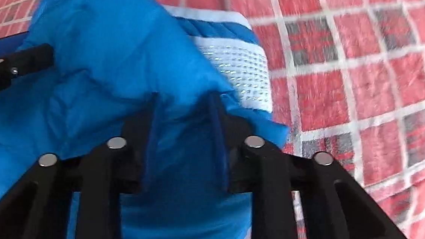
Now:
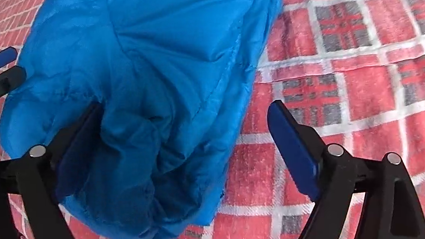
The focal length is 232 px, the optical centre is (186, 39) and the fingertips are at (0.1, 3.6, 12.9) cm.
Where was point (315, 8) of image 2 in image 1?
[303, 143]
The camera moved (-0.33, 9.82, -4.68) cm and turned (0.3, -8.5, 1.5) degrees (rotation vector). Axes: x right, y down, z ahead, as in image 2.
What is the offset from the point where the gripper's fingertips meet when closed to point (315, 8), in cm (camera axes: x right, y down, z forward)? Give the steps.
In image 1: (303, 143)
Lens distortion: too large to triangulate
Depth: about 17.1 cm
Right of the camera: about 10.8 cm
Down from the camera: about -2.7 cm
From the fingertips = (right, down, depth) - fingertips = (10.8, -2.7, 17.1) - (0.1, 3.6, 12.9) = (10.7, -6.3, 4.2) cm
Between the fingers? no
